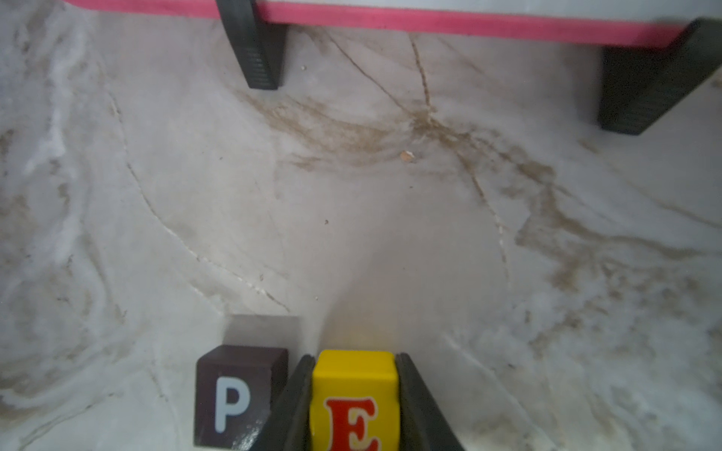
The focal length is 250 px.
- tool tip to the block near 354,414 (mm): 18
